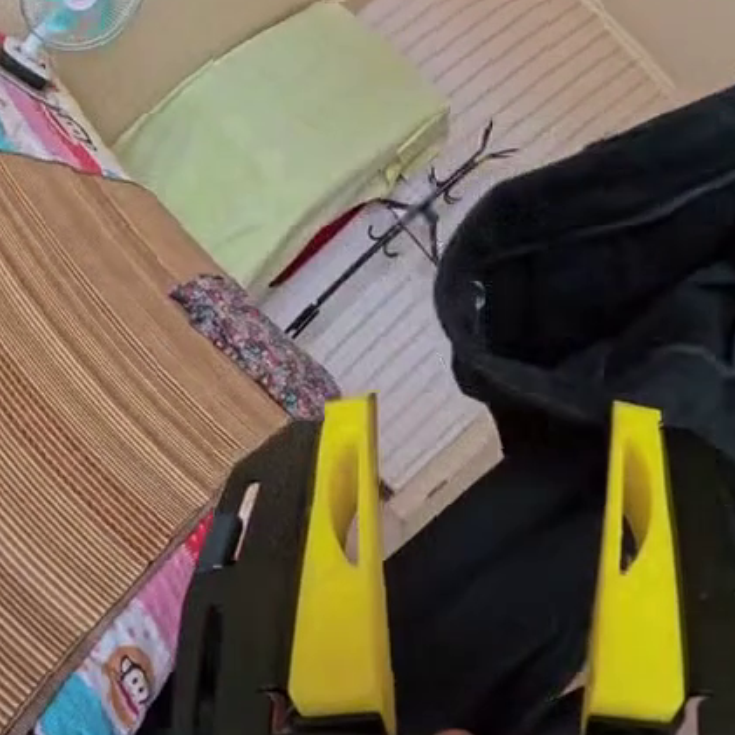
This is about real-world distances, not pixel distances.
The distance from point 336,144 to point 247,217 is 53 centimetres.
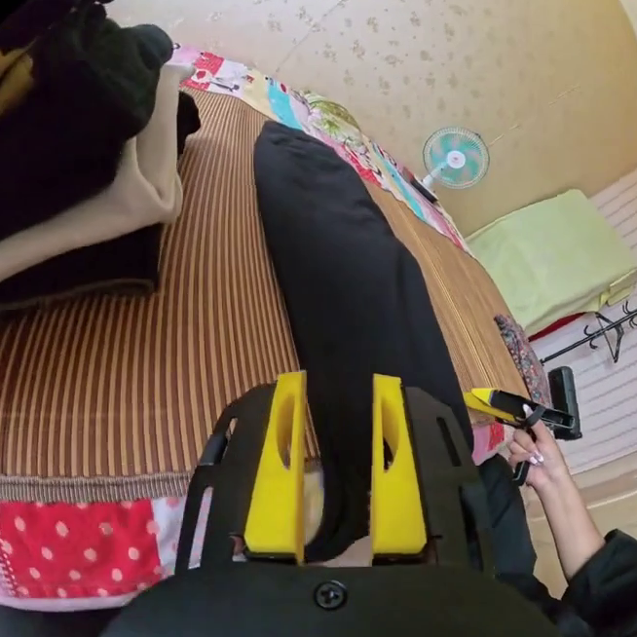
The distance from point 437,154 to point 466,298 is 105 centimetres.
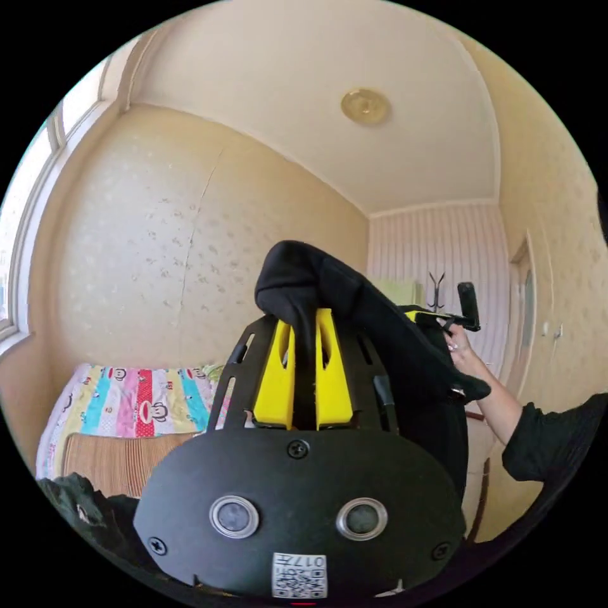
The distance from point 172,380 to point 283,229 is 174 centimetres.
